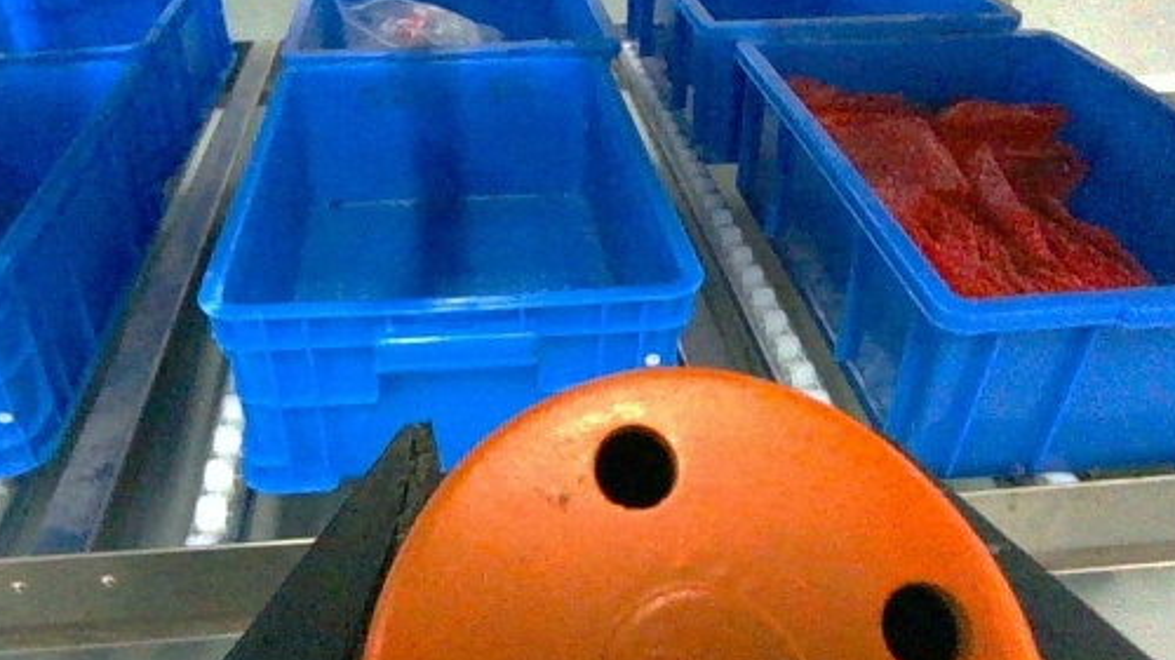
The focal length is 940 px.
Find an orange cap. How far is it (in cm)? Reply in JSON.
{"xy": [701, 595], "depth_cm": 6.4}
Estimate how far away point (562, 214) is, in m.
0.988
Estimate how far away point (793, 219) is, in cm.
88.9
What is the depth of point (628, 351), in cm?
62.2
